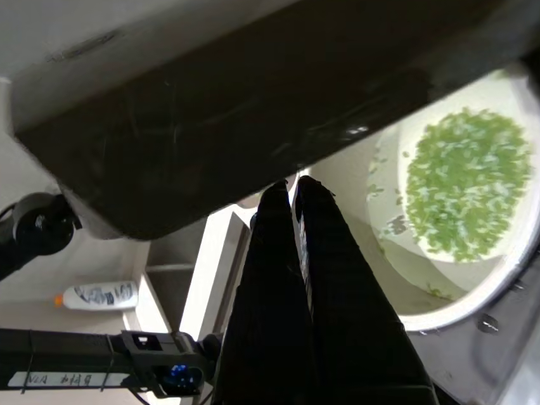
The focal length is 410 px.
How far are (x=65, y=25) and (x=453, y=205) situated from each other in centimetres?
61.5

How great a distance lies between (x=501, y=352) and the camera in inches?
9.51

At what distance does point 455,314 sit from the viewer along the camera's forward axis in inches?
10.16

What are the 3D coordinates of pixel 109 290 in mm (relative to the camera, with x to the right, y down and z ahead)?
(-610, 335, 1530)

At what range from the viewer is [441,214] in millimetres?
405

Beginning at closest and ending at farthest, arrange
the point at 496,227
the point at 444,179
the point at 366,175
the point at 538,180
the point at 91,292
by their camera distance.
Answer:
the point at 538,180 → the point at 496,227 → the point at 444,179 → the point at 366,175 → the point at 91,292

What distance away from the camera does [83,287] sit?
4.959 feet

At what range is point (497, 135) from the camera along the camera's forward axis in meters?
0.355

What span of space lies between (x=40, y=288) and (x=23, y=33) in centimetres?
114.3

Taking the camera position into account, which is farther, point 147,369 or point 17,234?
point 147,369

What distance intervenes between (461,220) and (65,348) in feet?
1.737

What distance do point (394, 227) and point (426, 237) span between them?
3.8 centimetres

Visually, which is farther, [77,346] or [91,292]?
[91,292]

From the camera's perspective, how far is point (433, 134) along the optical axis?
1.343ft

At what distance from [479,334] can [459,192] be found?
17.3 cm

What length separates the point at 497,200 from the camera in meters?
0.358

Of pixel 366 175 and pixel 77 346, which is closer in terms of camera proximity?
pixel 366 175

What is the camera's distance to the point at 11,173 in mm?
1214

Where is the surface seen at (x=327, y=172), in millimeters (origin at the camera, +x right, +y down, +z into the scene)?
(59, -31, 424)

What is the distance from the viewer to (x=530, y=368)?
257 millimetres

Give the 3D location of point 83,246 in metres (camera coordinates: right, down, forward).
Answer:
(-0.674, 0.160, 1.453)

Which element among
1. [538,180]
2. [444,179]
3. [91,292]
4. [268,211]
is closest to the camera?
[268,211]

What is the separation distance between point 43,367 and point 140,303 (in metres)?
0.982
